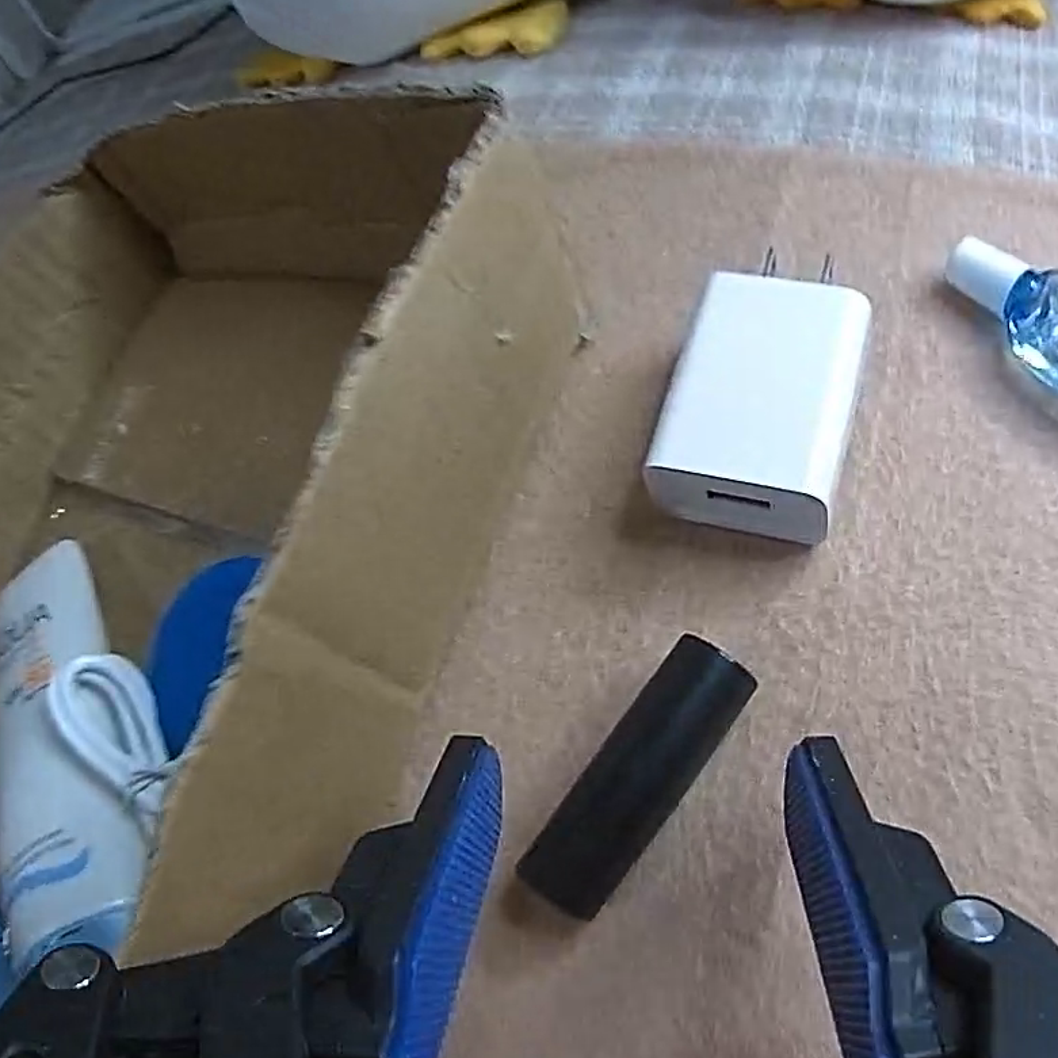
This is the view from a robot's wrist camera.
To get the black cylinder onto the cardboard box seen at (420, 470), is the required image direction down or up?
Up.
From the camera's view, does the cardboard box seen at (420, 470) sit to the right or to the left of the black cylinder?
Left.
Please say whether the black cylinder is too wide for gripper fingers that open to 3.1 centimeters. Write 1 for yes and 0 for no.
0
